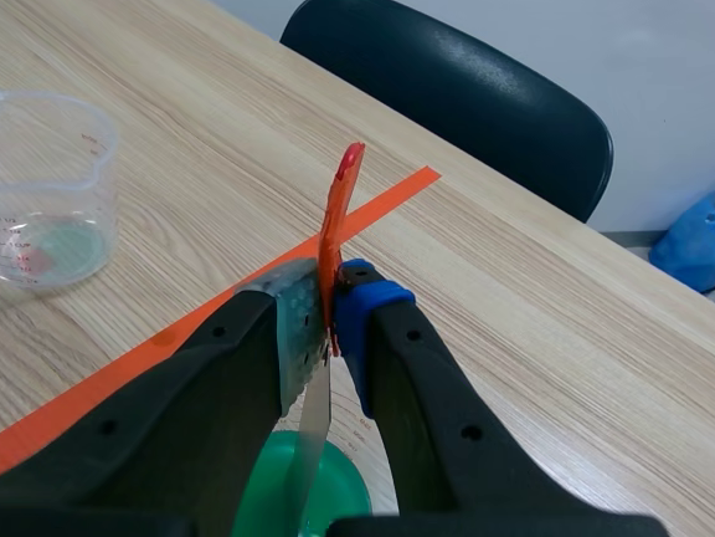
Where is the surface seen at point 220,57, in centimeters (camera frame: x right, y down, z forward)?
(-15.3, -23.5, 54.3)

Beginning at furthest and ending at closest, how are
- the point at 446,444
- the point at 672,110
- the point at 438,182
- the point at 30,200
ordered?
1. the point at 672,110
2. the point at 438,182
3. the point at 30,200
4. the point at 446,444

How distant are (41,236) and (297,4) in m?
0.737

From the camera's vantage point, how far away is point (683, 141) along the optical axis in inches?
52.87

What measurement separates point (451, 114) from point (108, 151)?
0.393 m

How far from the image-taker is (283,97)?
1.679 ft

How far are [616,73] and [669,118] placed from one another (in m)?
0.281

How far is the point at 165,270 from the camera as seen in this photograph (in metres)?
0.323

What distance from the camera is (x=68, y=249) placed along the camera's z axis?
0.272 metres

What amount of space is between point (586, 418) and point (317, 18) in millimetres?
533

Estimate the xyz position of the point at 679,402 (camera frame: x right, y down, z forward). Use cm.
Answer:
(23.2, 9.6, 33.8)

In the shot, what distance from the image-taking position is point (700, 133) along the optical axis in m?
1.335

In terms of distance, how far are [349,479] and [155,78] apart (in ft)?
1.412

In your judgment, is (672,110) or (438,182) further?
(672,110)

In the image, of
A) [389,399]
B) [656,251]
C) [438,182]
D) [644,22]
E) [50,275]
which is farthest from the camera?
[656,251]

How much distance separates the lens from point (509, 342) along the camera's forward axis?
1.126ft

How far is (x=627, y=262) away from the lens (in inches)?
17.39

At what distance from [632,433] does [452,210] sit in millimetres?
226

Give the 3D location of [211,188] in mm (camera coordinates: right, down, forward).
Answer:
(-115, -64, 389)

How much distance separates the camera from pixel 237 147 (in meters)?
0.434

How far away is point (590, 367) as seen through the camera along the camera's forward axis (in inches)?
13.49

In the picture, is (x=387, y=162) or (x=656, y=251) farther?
(x=656, y=251)
